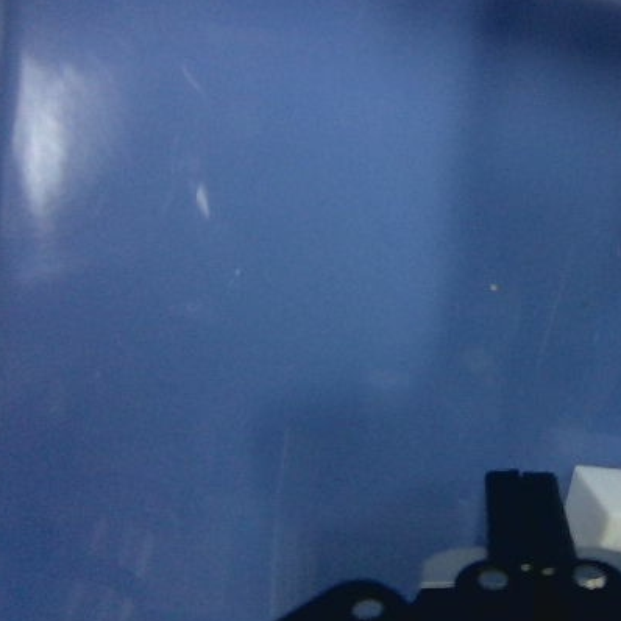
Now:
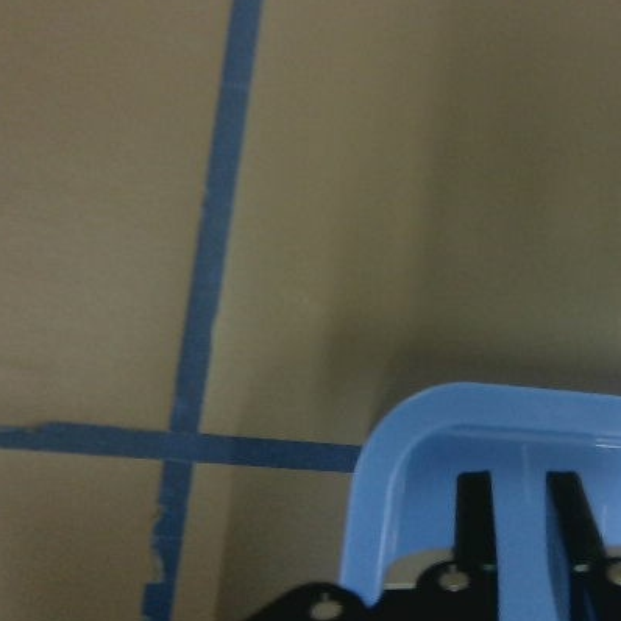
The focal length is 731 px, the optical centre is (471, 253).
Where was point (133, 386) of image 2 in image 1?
out of view
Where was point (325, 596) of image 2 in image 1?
on the gripper
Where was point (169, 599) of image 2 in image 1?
out of view
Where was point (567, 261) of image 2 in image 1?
out of view
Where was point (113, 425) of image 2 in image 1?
out of view
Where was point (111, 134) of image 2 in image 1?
out of view
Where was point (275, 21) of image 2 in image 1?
out of view
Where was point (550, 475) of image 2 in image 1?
on the gripper
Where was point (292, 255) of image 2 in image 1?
out of view
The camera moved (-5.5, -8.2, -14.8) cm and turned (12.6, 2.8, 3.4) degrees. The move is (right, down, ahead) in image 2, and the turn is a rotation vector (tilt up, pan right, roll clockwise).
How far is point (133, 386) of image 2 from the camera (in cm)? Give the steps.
In image 1: out of view, so can't triangulate
Estimated depth ≈ 24.5 cm
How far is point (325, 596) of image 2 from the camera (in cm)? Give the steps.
In image 1: it moves with the camera, so can't triangulate
Estimated depth ≈ 11.0 cm
